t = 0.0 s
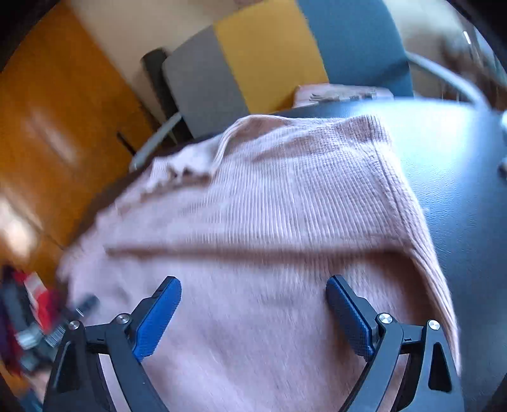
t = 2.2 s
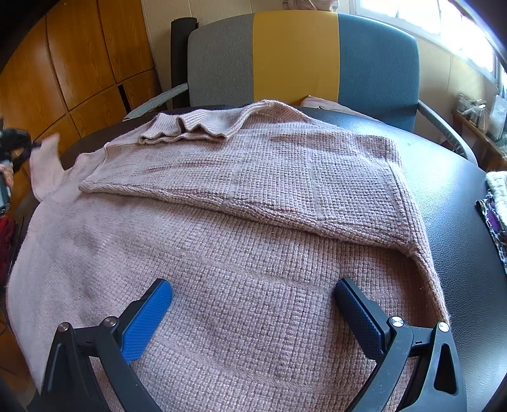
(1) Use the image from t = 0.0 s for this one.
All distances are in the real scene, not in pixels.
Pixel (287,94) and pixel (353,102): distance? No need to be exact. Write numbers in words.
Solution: Five hundred forty-three millimetres.
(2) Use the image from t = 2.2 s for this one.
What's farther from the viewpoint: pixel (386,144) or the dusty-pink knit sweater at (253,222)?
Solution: Pixel (386,144).
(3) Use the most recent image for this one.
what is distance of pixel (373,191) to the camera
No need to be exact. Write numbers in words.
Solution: One hundred twenty-five millimetres.
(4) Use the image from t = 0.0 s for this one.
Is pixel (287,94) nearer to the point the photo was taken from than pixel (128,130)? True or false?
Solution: True.
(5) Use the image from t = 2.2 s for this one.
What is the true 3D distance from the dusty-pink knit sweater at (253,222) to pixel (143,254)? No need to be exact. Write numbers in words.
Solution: Eighty-four millimetres.
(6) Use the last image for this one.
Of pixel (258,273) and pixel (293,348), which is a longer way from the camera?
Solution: Pixel (258,273).
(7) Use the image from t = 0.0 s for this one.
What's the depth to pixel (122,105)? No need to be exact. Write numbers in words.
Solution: Nine hundred thirty-one millimetres.
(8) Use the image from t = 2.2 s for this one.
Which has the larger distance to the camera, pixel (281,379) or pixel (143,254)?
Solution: Pixel (143,254).
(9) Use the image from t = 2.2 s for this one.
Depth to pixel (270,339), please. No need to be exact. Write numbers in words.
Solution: Eighty-seven millimetres.
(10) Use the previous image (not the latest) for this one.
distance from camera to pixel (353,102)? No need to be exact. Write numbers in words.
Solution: Two hundred fifty-two millimetres.
